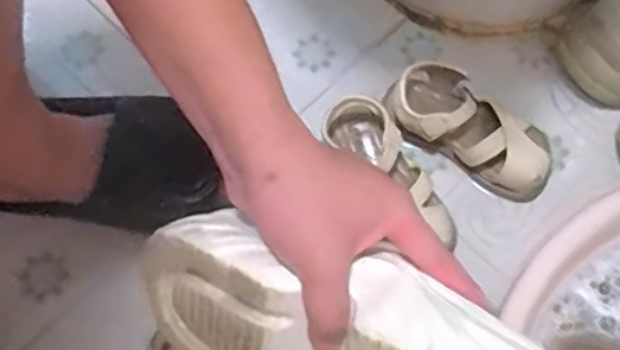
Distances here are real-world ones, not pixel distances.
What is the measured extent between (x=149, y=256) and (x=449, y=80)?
313 millimetres

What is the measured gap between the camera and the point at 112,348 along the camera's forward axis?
1.945 feet

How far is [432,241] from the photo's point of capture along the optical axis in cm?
41.3

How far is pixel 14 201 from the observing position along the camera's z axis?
0.599 metres

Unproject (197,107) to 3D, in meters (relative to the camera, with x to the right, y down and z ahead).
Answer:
(-0.058, -0.036, 0.390)

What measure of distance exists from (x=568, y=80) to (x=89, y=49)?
44.2cm

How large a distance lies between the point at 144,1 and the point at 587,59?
0.414m

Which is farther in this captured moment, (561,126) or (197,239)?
(561,126)

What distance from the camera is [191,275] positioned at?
1.431ft

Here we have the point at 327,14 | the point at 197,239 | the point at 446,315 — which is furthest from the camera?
the point at 327,14

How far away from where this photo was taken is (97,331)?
0.596 meters

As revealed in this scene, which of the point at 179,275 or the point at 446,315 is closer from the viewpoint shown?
the point at 446,315

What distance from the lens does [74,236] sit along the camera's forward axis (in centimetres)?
61.9

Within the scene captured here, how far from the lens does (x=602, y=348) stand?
1.550ft

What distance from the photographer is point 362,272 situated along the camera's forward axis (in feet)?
1.331

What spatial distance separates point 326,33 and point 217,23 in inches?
12.76

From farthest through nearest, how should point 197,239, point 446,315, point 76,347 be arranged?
1. point 76,347
2. point 197,239
3. point 446,315

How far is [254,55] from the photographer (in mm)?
385

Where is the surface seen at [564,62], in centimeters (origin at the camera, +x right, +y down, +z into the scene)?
(23.4, -10.4, 64.1)

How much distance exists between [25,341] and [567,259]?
1.349ft

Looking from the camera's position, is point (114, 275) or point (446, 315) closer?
point (446, 315)

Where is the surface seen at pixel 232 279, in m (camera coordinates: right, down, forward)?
(-0.041, 0.056, 0.405)

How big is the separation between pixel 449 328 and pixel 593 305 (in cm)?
17.4
